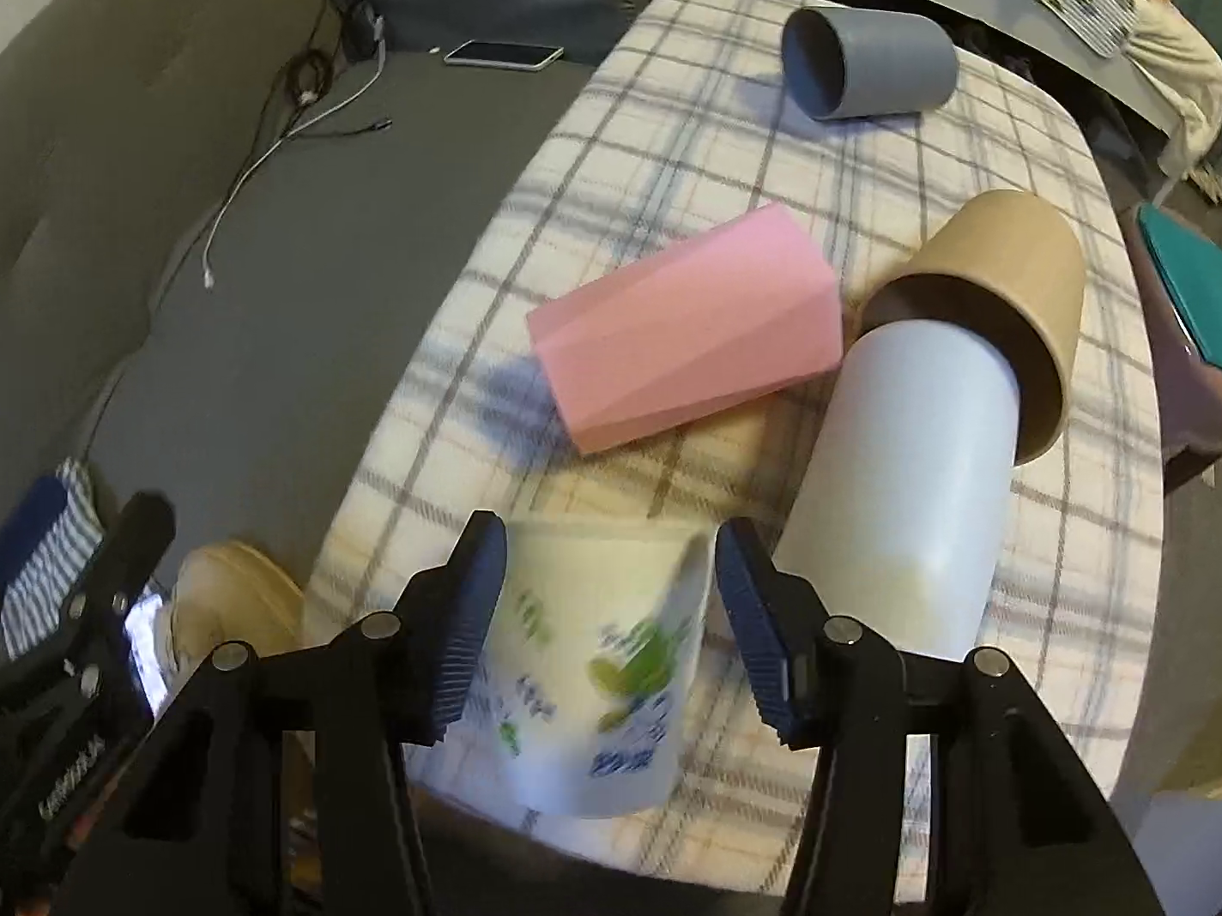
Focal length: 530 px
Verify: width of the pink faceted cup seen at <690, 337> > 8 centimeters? No.
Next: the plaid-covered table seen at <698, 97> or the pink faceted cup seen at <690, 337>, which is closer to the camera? The pink faceted cup.
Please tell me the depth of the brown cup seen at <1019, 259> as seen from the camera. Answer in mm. 132 millimeters.
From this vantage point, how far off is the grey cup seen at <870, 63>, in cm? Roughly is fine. 22 centimeters.
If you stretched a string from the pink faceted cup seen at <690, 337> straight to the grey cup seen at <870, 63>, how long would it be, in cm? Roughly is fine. 21 centimeters.
